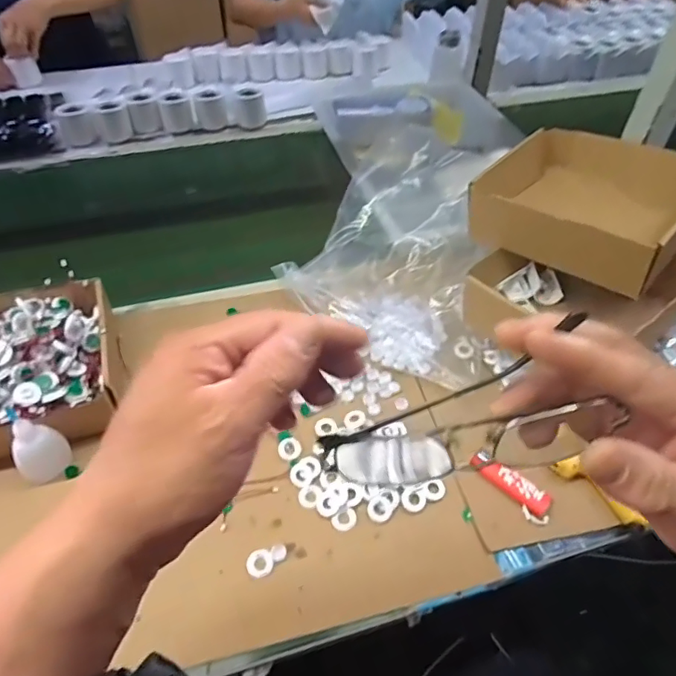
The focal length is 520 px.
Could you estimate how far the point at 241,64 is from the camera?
3.744ft

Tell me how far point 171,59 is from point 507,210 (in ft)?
2.974

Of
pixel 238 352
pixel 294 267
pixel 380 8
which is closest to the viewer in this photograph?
pixel 238 352

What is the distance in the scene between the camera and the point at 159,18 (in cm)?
234.0

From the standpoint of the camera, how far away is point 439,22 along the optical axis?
4.161 ft

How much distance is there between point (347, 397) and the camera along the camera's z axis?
58.9cm

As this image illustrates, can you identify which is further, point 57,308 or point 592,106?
point 592,106

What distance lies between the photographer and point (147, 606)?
44.6 centimetres

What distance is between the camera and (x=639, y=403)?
0.226 meters

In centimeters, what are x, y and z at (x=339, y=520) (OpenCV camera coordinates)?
(0.1, 17.3, 49.7)

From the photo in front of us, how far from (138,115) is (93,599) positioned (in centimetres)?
96.7

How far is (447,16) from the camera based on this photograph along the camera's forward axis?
1303mm

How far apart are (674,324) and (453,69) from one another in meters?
0.715

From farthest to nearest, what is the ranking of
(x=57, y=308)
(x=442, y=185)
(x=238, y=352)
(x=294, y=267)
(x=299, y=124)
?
(x=299, y=124) > (x=442, y=185) > (x=294, y=267) > (x=57, y=308) > (x=238, y=352)

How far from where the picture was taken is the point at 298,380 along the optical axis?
0.740 ft

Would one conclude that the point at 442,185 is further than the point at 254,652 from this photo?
Yes

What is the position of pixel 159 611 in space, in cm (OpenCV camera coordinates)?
(-15.2, 23.3, 44.6)

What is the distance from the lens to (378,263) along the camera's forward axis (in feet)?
2.330

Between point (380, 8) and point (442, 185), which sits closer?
point (442, 185)

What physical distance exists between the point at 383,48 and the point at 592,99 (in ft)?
1.507

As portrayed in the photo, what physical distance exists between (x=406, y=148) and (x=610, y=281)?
337mm

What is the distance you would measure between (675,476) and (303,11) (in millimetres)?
1210

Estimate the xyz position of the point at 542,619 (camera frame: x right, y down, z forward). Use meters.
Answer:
(0.418, 0.574, 1.071)
